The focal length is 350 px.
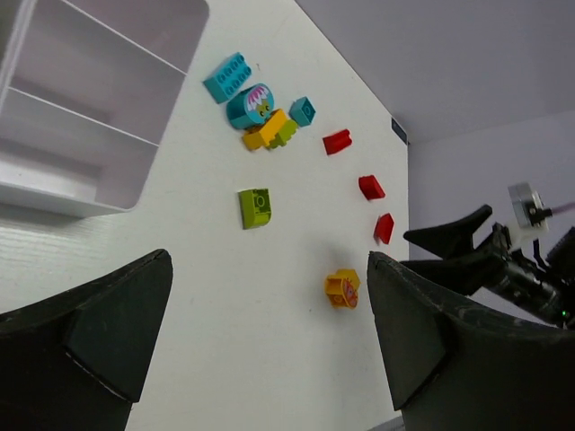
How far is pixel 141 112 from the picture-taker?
0.904 feet

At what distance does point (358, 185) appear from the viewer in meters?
0.703

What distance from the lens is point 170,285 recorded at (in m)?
0.148

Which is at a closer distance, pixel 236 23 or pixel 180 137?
pixel 180 137

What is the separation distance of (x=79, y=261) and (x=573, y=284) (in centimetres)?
53.9

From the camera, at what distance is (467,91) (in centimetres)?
77.0

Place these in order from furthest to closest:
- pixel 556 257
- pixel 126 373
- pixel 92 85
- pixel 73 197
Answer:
pixel 556 257, pixel 92 85, pixel 73 197, pixel 126 373

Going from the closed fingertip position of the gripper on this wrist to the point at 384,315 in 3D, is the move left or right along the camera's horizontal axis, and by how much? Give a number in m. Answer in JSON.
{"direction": "right", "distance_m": 0.042}

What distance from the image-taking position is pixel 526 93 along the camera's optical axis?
75.8 cm

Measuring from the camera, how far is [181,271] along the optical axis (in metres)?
0.367

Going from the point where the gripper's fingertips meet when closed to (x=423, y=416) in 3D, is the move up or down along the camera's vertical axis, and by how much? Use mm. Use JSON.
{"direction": "down", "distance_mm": 34}

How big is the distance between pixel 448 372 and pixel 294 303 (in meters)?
0.440

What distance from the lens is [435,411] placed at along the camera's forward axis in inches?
3.28

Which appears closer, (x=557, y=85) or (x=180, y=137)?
(x=180, y=137)

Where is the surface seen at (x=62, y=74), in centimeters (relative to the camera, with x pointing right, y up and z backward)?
(-16.1, 10.6, -25.7)

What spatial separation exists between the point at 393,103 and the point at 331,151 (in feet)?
1.071

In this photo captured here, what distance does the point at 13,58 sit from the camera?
0.182m

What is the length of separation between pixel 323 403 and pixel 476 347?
21.38 inches

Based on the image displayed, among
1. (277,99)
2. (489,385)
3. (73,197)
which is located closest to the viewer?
(489,385)

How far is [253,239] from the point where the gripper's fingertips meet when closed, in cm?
30.7

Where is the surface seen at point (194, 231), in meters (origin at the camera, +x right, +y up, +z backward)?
(-0.094, -0.013, -0.384)

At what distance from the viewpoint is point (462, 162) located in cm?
92.0

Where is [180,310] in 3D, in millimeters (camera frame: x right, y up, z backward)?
(-103, -94, -361)

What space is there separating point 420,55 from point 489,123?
0.332m

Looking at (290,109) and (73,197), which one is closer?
(73,197)

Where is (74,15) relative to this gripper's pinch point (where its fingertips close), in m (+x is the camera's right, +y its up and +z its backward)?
(-0.113, 0.133, -0.050)

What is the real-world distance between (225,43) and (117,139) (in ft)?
0.873
